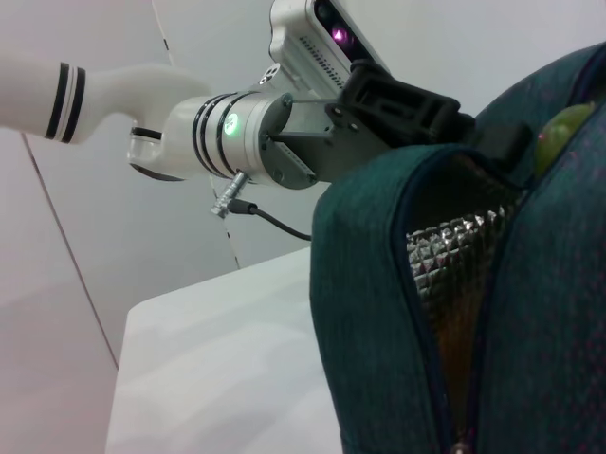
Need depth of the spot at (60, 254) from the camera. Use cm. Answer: Depth: 144.1 centimetres.
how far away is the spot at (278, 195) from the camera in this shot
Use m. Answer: The depth is 1.528 metres.
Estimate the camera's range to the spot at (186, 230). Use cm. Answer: The camera is 152.1 centimetres from the spot at (186, 230).
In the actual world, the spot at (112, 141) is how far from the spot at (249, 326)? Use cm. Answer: Approximately 103.7 centimetres.
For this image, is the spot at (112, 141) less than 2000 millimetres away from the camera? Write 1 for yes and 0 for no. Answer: 1
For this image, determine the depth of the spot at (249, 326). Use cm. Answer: About 54.3 centimetres from the camera.
